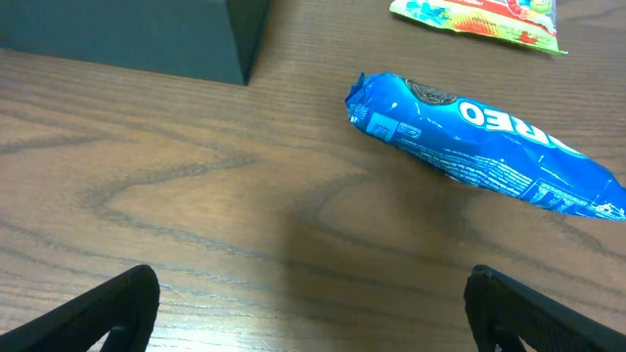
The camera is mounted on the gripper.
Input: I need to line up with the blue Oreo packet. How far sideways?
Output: Best guess: 10.6 centimetres right.
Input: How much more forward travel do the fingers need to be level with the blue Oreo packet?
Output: About 11.0 centimetres, forward only.
